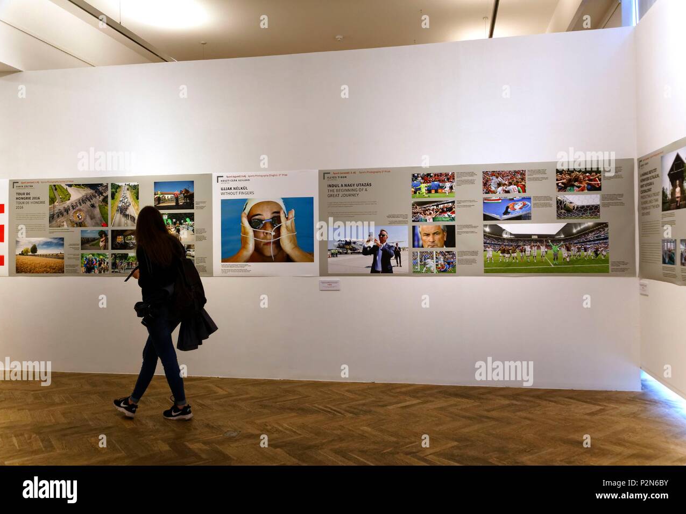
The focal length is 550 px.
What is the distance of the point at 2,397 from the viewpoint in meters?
5.31

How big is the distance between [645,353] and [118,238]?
5.73 m

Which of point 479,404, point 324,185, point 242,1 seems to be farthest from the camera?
point 242,1

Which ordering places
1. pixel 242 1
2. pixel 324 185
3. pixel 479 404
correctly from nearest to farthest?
pixel 479 404
pixel 324 185
pixel 242 1

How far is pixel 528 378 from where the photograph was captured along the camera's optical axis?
5503 mm

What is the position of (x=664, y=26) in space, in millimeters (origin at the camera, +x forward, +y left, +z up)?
(4660, -2745, 1967)

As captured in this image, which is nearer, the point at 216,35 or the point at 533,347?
the point at 533,347

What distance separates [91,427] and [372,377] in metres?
2.74

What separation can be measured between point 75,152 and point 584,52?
18.6ft

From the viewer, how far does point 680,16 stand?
436 cm

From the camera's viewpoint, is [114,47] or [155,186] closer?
[155,186]

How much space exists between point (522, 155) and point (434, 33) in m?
3.81

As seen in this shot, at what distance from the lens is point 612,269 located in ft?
17.7

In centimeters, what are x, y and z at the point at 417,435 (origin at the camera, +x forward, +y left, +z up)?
(405, -55, -132)

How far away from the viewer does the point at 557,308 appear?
5.50 m

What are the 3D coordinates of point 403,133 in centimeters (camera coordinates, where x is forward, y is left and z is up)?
(579, -64, 131)

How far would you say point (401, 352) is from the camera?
5.77 m

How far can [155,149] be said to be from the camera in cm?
626

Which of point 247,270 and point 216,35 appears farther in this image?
point 216,35

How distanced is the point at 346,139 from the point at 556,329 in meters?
2.92

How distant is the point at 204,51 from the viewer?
9.08 meters

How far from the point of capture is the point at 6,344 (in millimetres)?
6541

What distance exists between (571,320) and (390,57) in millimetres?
3290
